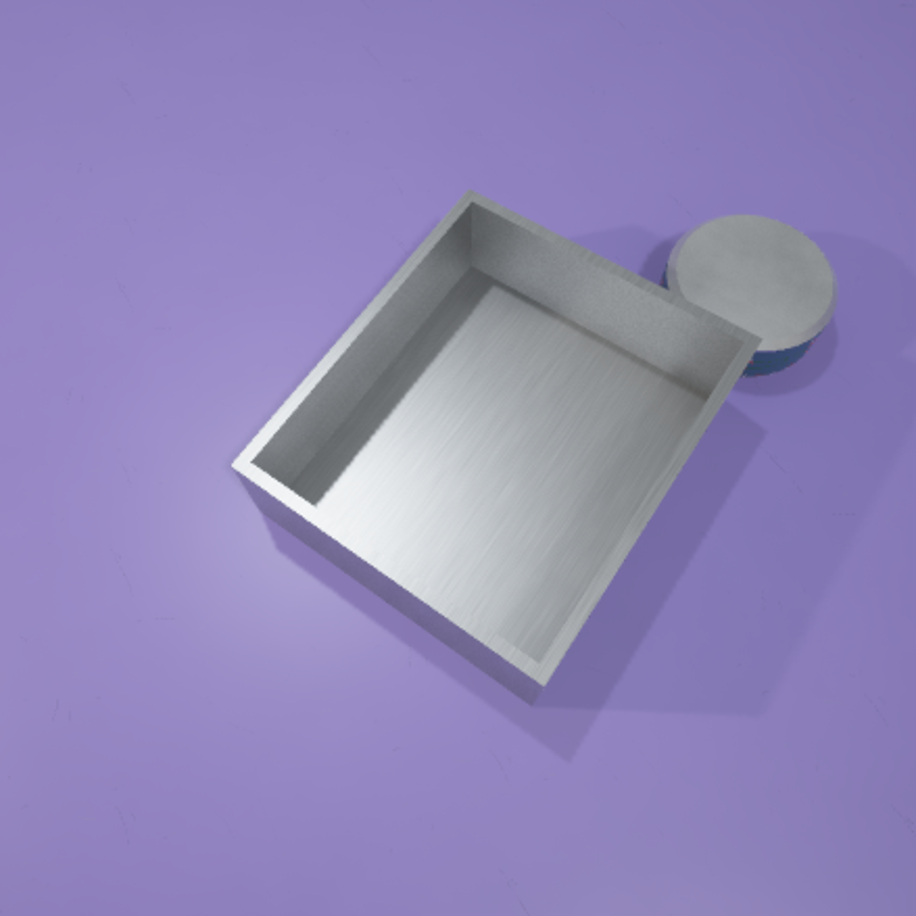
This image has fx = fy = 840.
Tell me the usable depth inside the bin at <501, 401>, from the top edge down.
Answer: 5.4 centimetres
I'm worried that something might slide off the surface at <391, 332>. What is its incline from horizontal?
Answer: 90°
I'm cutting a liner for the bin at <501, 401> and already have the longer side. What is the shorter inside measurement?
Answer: 14.9 centimetres
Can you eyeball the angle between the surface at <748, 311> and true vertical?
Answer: 90°
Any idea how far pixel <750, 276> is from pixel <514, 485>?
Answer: 16.1 centimetres
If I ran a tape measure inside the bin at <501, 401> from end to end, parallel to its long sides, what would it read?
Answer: 17.5 centimetres
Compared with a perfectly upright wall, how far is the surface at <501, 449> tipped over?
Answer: 90°
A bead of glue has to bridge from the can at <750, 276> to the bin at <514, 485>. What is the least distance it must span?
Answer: 0.8 centimetres
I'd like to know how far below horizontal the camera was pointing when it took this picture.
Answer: 67°
